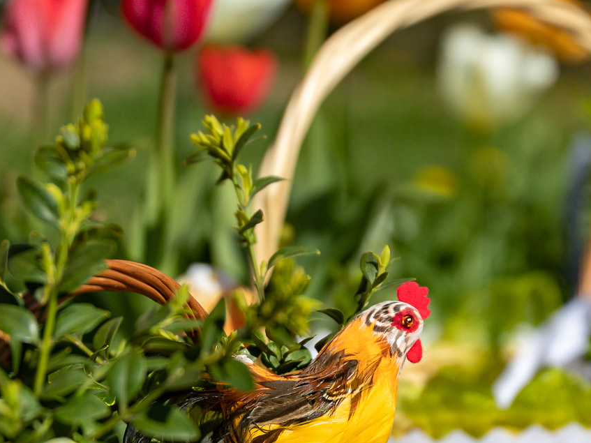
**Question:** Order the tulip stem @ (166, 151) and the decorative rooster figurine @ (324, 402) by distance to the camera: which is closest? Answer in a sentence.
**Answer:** Between the decorative rooster figurine @ (324, 402) and the tulip stem @ (166, 151), the nearer to the camera turns out to be the decorative rooster figurine.

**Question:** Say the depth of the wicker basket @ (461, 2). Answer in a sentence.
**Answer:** In this image, the depth of the wicker basket @ (461, 2) is roughly 99.2 centimetres.

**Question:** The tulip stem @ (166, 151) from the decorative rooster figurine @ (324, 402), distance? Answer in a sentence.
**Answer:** The estimated distance from the decorative rooster figurine @ (324, 402) to the tulip stem @ (166, 151) is 37.2 centimetres.

